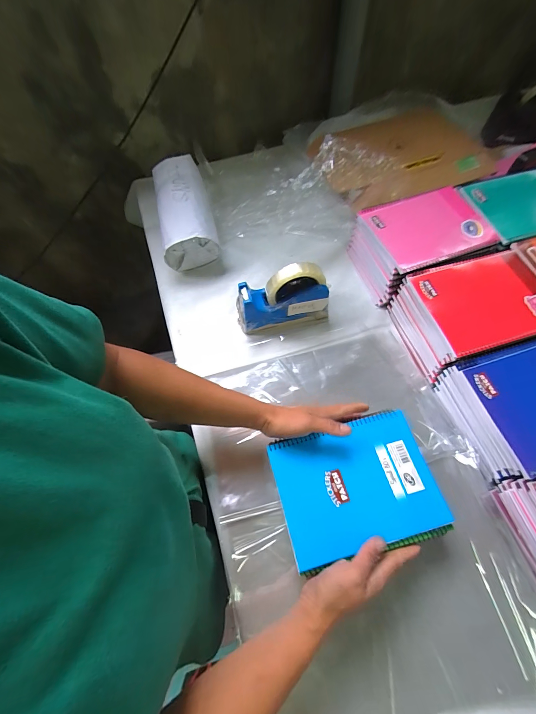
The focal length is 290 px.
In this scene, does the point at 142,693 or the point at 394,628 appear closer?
the point at 142,693

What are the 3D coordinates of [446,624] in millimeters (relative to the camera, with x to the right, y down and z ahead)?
(223, 335, 366)

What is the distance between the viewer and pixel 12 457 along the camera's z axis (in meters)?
0.159

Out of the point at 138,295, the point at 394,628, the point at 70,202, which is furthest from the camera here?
the point at 138,295

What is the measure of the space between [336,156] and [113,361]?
19.85 inches

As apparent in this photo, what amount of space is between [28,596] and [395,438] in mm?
388

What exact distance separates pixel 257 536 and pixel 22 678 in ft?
1.018

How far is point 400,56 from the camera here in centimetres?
80.3

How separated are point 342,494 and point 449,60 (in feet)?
4.081

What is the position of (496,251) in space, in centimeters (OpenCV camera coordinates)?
(39.6, -18.3, 50.8)

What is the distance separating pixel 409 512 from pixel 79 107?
3.235ft

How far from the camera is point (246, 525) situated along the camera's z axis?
1.362 feet

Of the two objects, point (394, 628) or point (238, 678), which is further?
point (394, 628)

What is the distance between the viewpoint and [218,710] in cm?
24.0

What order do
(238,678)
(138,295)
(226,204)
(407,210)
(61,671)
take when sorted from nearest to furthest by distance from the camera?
(61,671) < (238,678) < (407,210) < (226,204) < (138,295)

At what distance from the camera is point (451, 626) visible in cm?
36.5

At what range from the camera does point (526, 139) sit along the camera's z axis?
0.719 metres

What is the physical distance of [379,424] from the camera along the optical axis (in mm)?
408

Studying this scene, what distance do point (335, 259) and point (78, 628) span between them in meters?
0.628

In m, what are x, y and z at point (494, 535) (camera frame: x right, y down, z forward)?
(0.304, 0.239, 0.393)

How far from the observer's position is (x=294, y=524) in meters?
0.368

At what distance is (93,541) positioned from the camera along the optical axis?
0.183m

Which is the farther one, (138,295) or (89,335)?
(138,295)
